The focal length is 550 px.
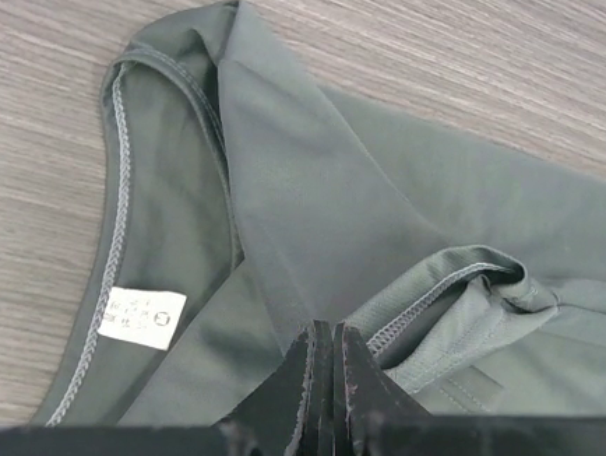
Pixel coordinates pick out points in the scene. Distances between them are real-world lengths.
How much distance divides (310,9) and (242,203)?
108mm

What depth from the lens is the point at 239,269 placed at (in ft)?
0.813

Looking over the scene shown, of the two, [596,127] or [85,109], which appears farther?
[596,127]

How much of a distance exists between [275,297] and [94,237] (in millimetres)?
81

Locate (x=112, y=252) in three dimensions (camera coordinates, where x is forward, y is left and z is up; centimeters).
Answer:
(24.0, 8.1, -1.1)

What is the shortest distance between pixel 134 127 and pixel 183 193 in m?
0.035

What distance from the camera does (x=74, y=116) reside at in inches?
9.58

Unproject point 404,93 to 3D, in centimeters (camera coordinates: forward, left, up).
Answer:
(29.0, -5.3, 7.0)

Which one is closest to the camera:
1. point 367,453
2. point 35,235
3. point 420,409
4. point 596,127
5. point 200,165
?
point 367,453

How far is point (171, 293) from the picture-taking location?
0.242 m

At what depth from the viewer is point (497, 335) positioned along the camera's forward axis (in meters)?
0.260

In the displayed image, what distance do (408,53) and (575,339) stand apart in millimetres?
182

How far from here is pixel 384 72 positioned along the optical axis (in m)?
0.288

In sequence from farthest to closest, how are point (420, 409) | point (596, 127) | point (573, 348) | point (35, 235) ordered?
1. point (596, 127)
2. point (573, 348)
3. point (35, 235)
4. point (420, 409)

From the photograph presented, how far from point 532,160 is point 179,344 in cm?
21.7

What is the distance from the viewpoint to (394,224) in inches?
10.60

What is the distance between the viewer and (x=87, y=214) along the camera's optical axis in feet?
0.786

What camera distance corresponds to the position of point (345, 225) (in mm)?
262

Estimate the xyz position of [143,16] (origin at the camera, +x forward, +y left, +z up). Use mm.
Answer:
(257, 71, 94)

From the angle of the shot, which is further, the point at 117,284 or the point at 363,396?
the point at 117,284

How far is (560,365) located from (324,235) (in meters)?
0.157

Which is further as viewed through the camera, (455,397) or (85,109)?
(455,397)

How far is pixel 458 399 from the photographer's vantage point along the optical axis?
26.9 cm
